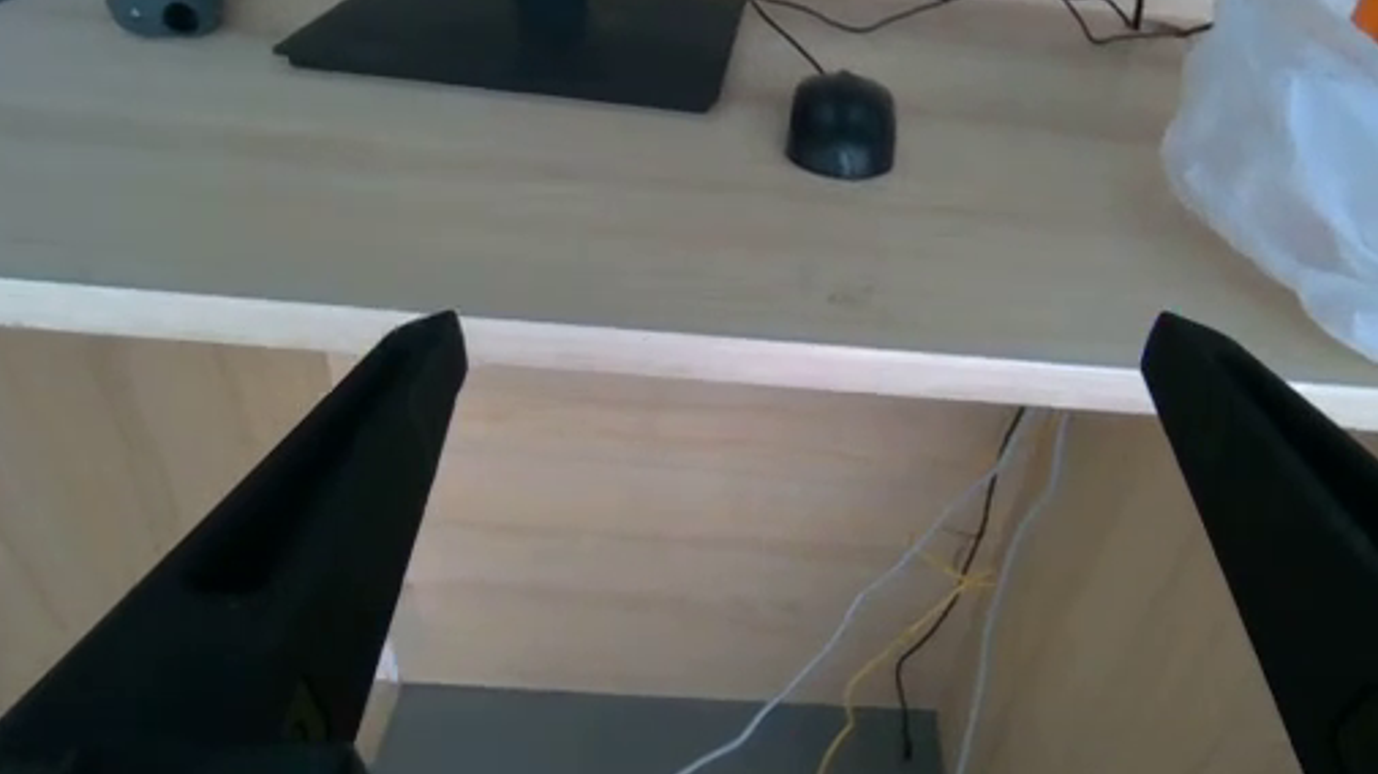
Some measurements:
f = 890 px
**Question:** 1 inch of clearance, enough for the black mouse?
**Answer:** no

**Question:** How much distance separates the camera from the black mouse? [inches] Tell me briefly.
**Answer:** The estimated depth of the black mouse from the camera is 15.6 inches.

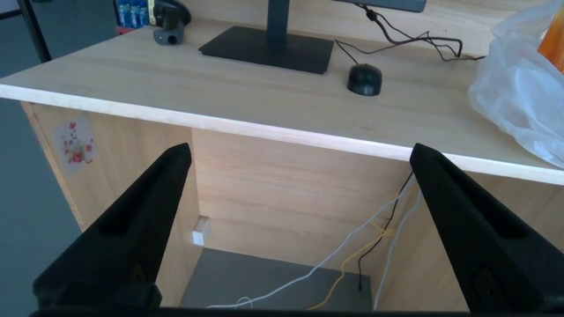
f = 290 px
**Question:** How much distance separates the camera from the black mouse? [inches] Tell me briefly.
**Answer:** The estimated depth of the black mouse from the camera is 16.5 inches.

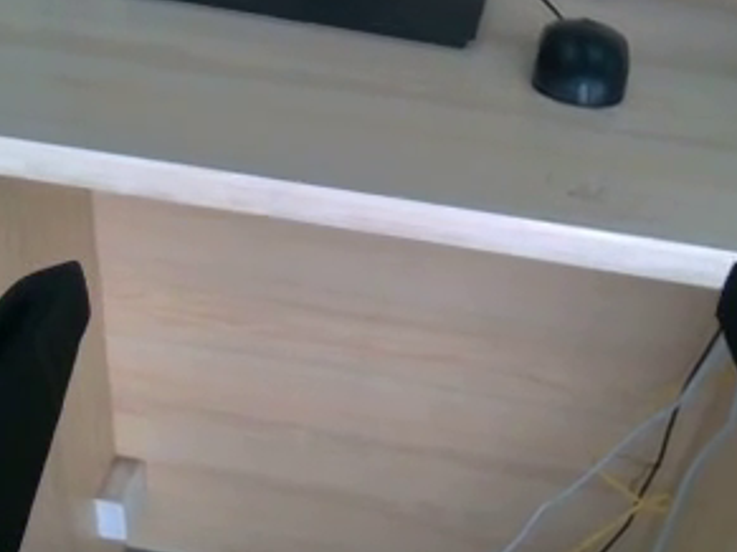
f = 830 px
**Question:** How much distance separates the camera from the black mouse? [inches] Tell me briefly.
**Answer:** The estimated depth of the black mouse from the camera is 17.0 inches.

